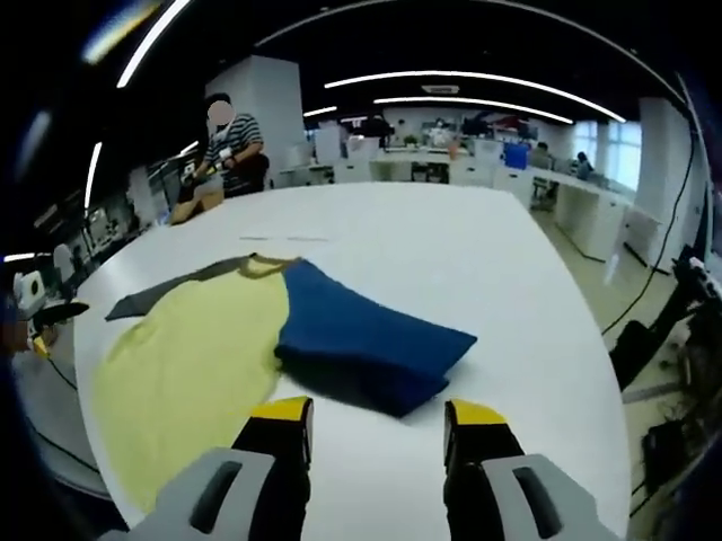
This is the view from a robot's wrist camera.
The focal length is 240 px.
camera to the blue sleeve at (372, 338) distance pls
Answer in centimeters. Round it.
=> 22
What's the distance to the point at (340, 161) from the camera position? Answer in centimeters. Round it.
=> 220
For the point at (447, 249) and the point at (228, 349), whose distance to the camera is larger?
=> point at (447, 249)
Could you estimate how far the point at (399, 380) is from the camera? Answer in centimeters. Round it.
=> 18
